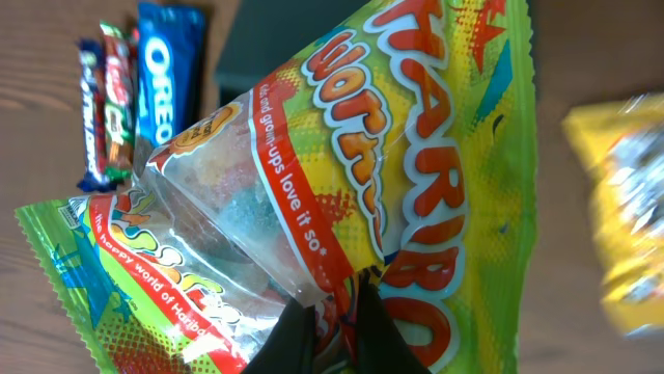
Question: i need the depth for the spot at pixel <40, 129>
In metres, please. Digits only.
Answer: 0.351

Question: How far is the spot at pixel <165, 134> to the spot at pixel <70, 130>? In metres, please. Digits only.
Answer: 0.146

Question: Measure the straight-line distance from the spot at pixel <602, 162> to the spot at pixel <40, 129>. In metres, please. Digits only.
Answer: 0.511

